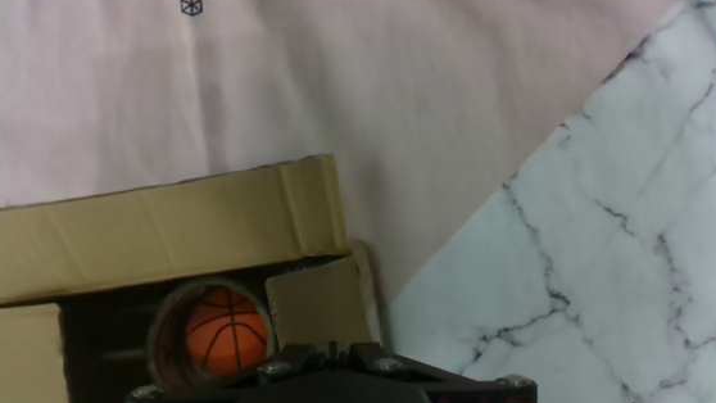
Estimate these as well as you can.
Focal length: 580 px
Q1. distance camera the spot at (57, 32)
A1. 0.441 meters

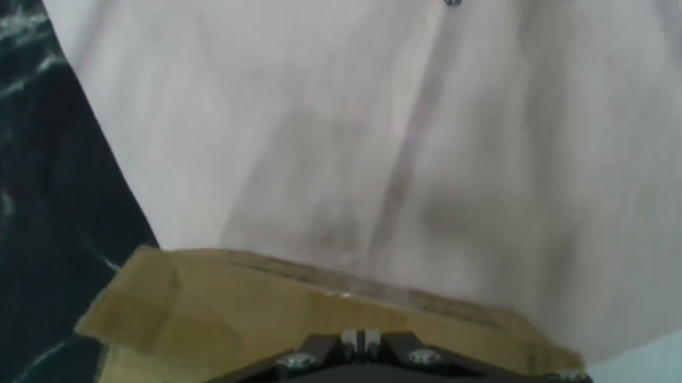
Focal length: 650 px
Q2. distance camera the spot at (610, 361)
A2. 0.422 meters

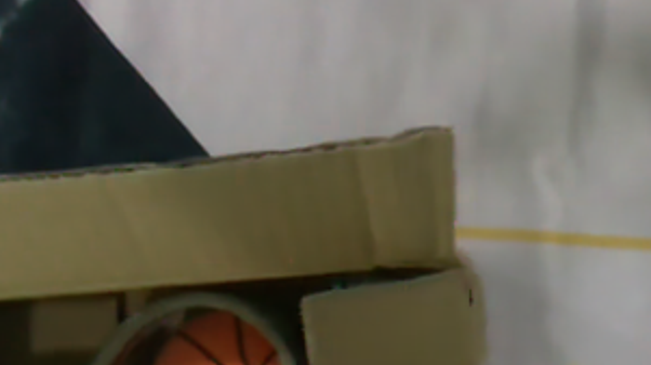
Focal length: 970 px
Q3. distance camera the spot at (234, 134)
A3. 0.437 meters

